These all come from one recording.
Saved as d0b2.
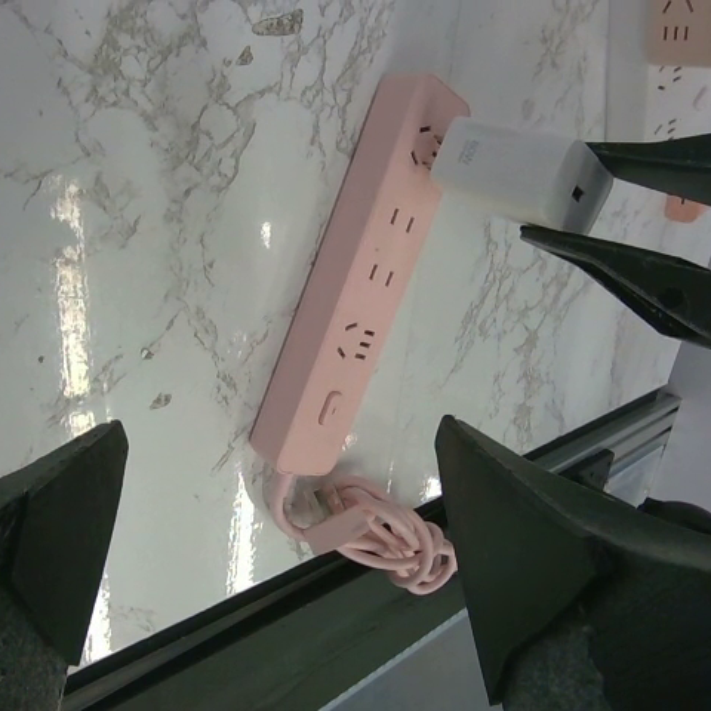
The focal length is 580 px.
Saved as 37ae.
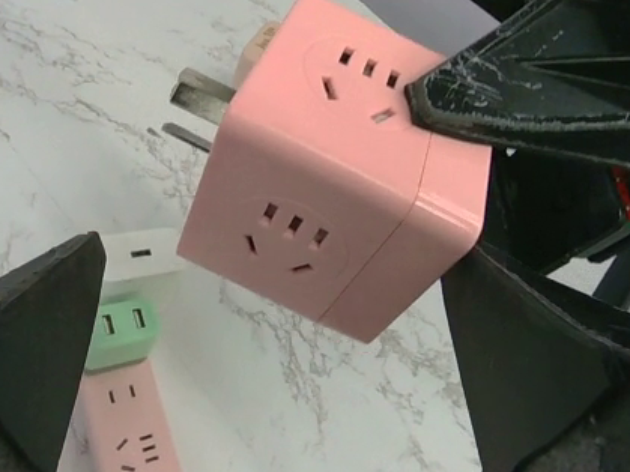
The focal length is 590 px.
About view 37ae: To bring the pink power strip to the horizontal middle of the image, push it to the right.
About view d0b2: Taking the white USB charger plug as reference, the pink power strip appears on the left side in the photo.
